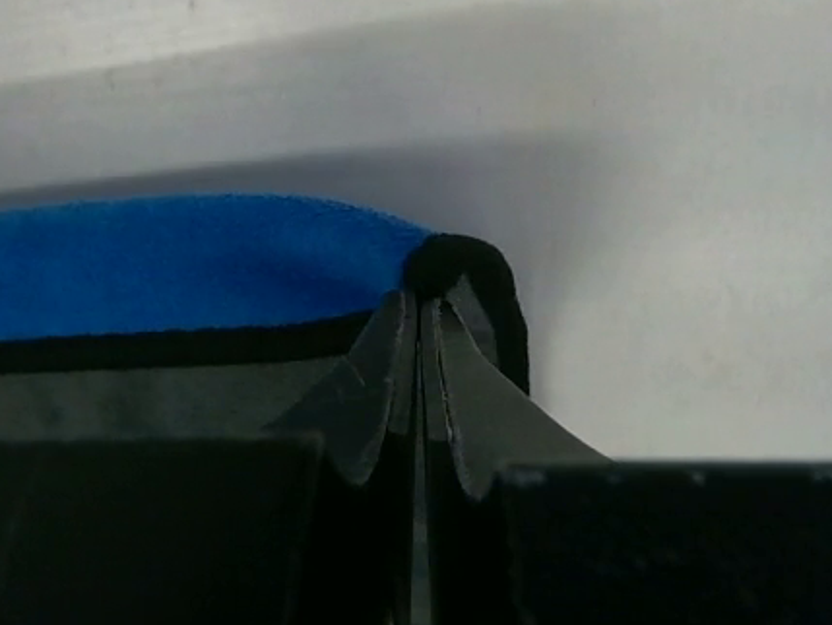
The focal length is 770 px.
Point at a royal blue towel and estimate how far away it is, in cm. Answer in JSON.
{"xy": [189, 261], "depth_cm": 22.8}
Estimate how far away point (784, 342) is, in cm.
24.3
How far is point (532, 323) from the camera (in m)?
0.254
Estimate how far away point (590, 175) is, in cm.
23.9
